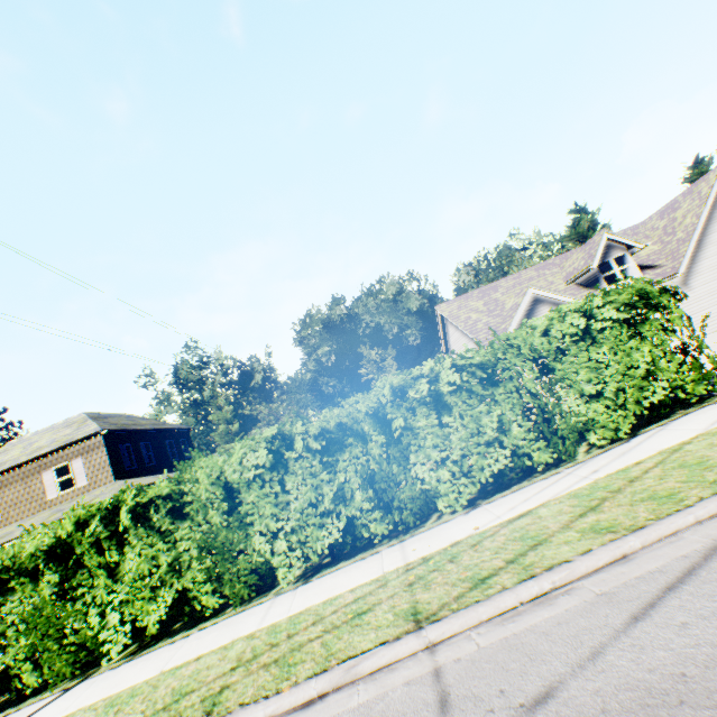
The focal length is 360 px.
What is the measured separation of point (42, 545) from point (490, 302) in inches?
868

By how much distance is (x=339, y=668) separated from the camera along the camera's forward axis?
408 centimetres

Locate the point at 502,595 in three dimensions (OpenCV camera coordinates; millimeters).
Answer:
(1659, 2739, 4153)

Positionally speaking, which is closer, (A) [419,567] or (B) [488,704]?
(B) [488,704]

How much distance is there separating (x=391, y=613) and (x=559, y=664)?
88.2 inches

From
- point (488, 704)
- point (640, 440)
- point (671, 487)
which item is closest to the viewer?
point (488, 704)

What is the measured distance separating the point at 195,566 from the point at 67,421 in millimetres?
21927

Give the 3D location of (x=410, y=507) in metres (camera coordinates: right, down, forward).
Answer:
(1.07, 3.10, 7.44)

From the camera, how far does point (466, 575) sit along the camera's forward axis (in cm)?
491

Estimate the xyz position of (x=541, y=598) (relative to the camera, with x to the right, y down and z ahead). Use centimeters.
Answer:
(204, 268, 401)

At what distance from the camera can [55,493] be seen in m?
19.9

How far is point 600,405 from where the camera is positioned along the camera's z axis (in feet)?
25.6

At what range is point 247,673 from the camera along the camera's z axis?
476cm

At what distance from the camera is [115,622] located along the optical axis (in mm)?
7254

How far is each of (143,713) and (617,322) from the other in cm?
1082

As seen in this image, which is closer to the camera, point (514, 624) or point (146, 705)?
point (514, 624)

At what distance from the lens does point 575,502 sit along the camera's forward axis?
18.7 ft

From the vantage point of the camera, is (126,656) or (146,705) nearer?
(146,705)

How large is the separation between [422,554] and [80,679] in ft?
23.8

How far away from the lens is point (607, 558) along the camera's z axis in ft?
13.5

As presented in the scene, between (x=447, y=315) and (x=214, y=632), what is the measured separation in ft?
63.7

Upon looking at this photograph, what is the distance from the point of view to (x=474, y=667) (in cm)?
345

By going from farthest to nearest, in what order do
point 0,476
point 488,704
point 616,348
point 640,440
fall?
point 0,476, point 616,348, point 640,440, point 488,704
